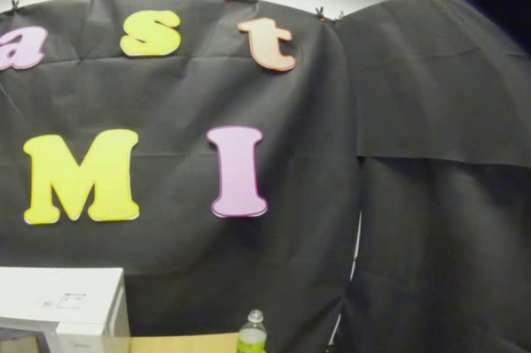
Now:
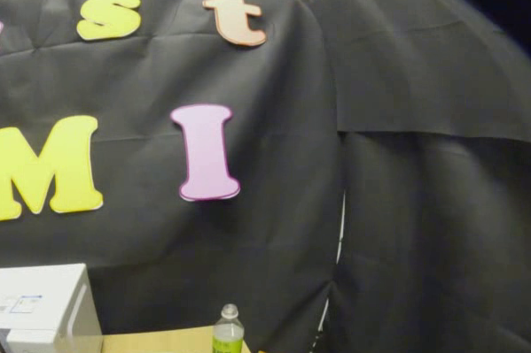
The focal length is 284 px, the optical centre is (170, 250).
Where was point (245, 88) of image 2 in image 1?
[275, 111]
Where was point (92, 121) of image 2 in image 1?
[133, 136]
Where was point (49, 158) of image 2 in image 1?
[89, 168]
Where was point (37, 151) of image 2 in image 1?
[79, 160]
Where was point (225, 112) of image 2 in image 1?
[257, 135]
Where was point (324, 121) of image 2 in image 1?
[345, 146]
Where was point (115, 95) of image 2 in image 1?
[155, 111]
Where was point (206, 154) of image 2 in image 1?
[238, 174]
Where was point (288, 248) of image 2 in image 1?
[307, 263]
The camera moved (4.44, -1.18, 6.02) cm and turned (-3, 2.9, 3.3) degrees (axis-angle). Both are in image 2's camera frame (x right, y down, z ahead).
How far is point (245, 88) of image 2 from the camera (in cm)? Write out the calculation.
Match in image 1: (275, 111)
Lens distortion: too large to triangulate
Estimated depth ≈ 67.3 cm
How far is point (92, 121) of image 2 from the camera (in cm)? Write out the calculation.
Match in image 1: (133, 136)
Lens distortion: too large to triangulate
Estimated depth ≈ 70.0 cm
